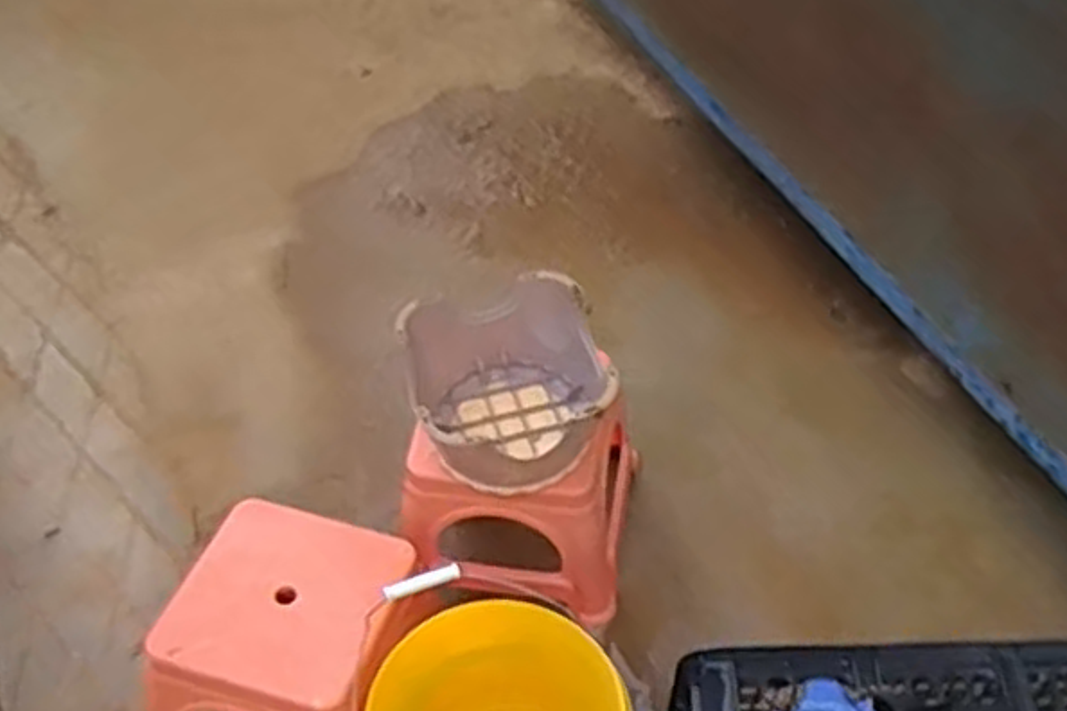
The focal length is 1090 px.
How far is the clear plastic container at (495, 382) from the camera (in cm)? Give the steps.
Edges: (494, 298), (543, 485)
Actual span ≈ 21.9 cm
Apparent span = √((543 - 494)² + (485 - 298)²) = 193 px
Depth = focal length × actual span / apparent span = 1090 × 21.9 / 193 = 123.7 cm
